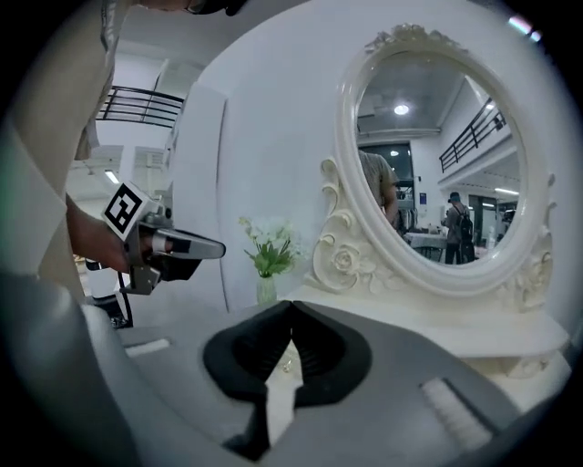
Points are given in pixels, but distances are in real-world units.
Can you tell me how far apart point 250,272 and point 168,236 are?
49.2 centimetres

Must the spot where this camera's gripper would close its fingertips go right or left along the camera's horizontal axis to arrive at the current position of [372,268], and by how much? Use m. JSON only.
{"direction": "right", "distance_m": 0.181}

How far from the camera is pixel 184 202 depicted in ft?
1.992

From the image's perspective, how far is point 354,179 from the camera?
26.0 centimetres

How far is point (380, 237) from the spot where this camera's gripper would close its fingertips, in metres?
0.234

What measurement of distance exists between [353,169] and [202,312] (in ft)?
3.460

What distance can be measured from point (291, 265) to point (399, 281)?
25.8 cm

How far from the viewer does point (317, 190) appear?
1.248ft

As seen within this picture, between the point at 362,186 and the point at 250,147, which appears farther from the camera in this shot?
the point at 250,147

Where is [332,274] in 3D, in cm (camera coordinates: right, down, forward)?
(10.0, 10.2, 32.0)

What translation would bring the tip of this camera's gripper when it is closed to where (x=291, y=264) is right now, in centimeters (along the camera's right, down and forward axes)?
(0.7, 3.3, 24.9)

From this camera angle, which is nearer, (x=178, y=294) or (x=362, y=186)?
(x=362, y=186)

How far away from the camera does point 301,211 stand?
1.376 feet

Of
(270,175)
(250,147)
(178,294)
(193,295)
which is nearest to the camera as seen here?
(270,175)

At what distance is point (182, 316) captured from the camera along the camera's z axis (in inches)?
23.97

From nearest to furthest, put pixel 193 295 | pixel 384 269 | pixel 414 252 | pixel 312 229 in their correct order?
pixel 414 252
pixel 384 269
pixel 312 229
pixel 193 295

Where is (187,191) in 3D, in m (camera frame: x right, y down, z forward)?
(-0.558, -0.216, 0.612)

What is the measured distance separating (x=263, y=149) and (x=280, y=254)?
427 mm

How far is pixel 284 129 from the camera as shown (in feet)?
1.397

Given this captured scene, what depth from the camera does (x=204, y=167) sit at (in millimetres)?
671

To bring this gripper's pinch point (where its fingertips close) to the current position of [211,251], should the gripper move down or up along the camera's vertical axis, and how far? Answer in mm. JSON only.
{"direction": "up", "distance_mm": 24}

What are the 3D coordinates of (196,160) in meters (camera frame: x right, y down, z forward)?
(-0.536, -0.405, 0.625)

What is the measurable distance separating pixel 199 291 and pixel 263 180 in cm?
74.6

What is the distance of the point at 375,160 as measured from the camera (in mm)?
260

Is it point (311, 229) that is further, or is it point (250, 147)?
point (250, 147)

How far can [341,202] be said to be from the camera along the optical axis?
0.296m

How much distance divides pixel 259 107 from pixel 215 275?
96.7cm
